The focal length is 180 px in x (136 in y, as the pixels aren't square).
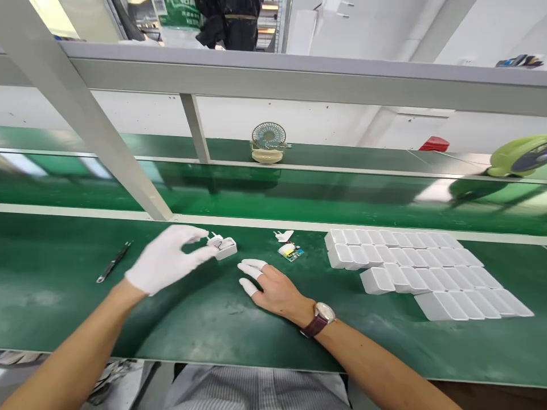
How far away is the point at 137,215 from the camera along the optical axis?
0.512 meters

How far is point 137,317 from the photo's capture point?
0.320 meters

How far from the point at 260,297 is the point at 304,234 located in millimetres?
257

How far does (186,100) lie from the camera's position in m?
0.589

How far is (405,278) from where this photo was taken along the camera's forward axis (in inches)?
15.46

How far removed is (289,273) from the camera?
16.45 inches

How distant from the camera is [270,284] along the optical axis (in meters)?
0.322

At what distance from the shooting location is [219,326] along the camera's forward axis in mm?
324

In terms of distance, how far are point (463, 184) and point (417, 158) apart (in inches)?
12.75

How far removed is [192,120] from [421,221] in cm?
93.9

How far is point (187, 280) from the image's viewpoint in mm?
383

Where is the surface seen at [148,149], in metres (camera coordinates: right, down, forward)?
(-0.958, -0.562, 1.308)

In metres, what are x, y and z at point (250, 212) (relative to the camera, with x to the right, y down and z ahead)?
(-0.233, 0.104, 1.740)

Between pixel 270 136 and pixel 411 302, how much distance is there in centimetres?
84.4

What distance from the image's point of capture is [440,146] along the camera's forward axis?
2.252 meters

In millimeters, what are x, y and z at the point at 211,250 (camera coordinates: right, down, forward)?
(-98, 96, 273)
